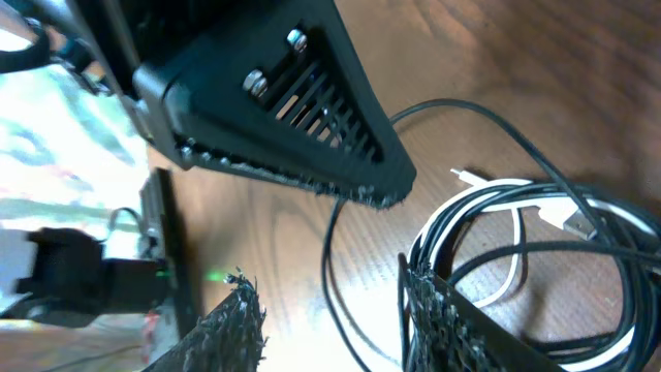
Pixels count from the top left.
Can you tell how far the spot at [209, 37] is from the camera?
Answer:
8.8 cm
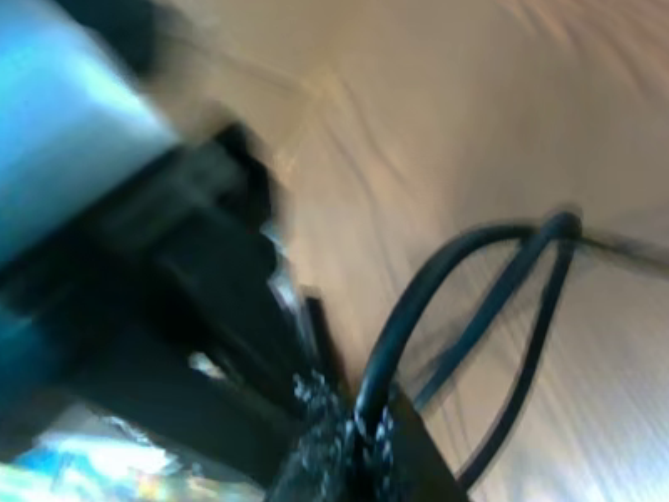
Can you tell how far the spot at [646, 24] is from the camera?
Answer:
32.9 cm
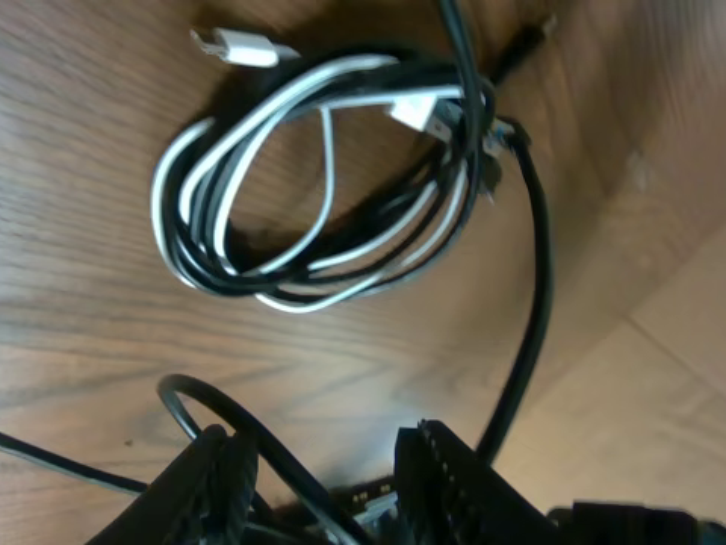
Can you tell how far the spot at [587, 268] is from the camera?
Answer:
52.4 cm
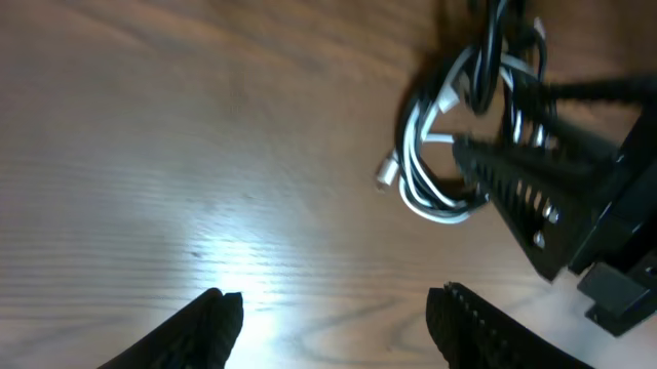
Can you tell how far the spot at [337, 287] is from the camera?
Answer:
27.7 cm
